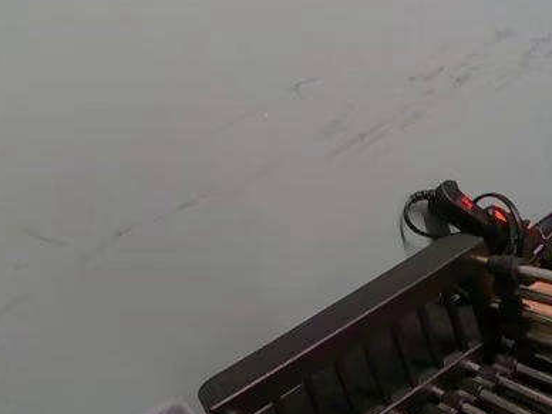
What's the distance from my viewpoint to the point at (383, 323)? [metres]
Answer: 0.40 metres
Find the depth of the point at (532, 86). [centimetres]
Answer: 55 centimetres
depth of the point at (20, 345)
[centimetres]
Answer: 38 centimetres
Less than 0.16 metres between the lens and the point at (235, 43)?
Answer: no
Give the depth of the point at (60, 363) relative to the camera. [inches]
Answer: 15 inches
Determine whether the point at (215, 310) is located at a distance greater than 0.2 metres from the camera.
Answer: yes
